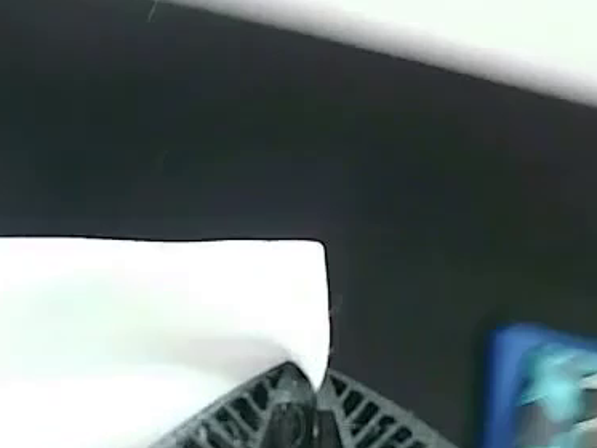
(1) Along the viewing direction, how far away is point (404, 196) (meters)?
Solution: Looks like 0.353 m.
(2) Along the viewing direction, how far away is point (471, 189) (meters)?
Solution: Looks like 0.355 m.
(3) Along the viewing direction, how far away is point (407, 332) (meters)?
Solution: Looks like 0.326 m.
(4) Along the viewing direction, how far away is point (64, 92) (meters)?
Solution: Looks like 0.374 m.
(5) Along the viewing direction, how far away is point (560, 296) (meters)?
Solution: Looks like 0.332 m.
